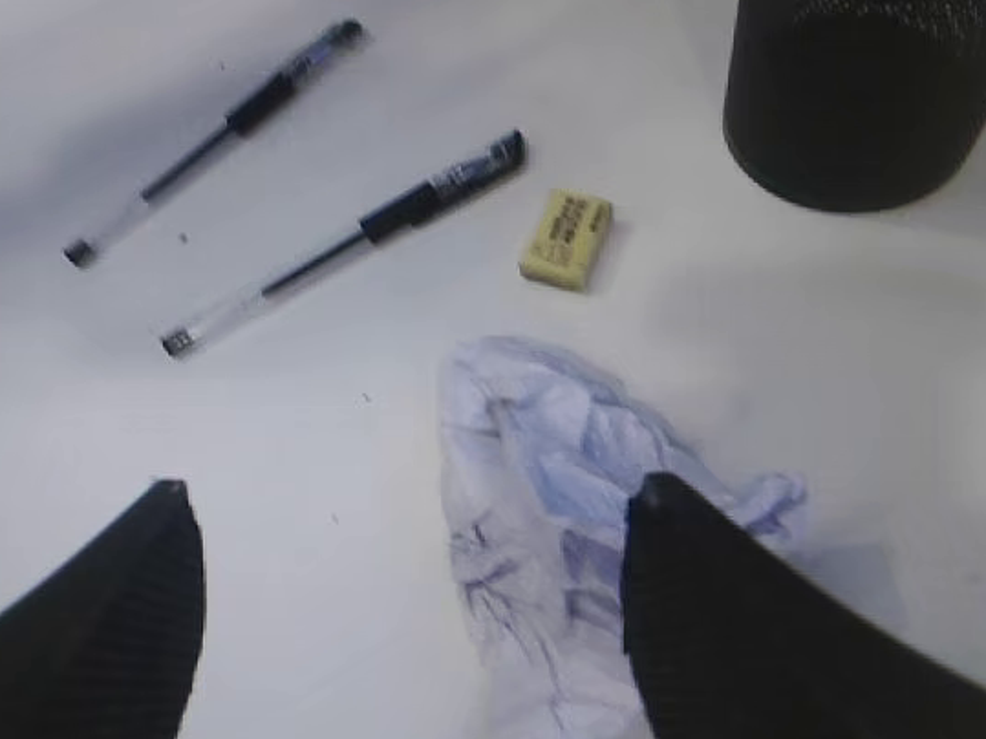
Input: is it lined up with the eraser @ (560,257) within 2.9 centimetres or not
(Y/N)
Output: N
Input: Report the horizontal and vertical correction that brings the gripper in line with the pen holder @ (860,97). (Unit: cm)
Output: Just 12.7 centimetres to the right and 2.5 centimetres up.
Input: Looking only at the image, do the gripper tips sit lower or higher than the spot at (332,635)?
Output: The gripper tips are higher in the image.
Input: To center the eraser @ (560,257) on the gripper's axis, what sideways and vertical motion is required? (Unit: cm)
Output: The sideways and vertical offset from the gripper's axis to the eraser @ (560,257) is 5.4 centimetres to the right and 3.3 centimetres down.
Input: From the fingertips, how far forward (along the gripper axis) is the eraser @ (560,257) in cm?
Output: Approximately 17.8 centimetres.
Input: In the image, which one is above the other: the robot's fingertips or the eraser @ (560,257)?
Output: The eraser @ (560,257) appears above the robot's fingertips in the image.
